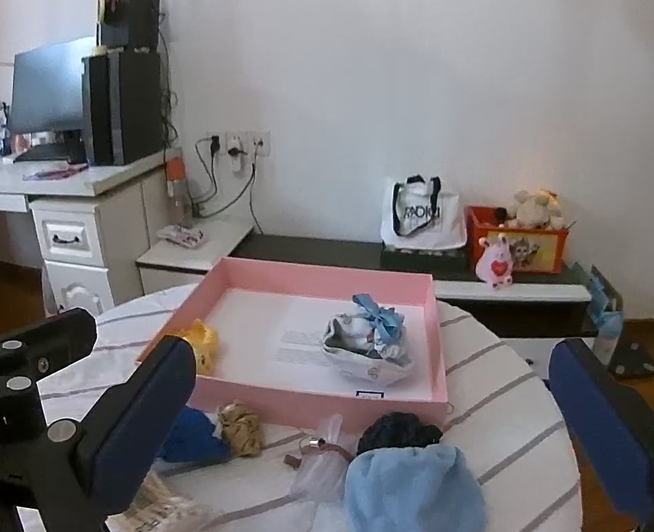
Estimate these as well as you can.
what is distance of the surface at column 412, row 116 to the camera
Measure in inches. 54.1in
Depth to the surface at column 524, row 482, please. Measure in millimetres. 285mm
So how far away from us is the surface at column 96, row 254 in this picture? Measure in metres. 1.152m
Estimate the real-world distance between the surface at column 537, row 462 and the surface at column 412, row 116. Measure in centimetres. 127.8cm
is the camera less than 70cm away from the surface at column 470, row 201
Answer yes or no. no
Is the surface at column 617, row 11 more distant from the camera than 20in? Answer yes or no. yes
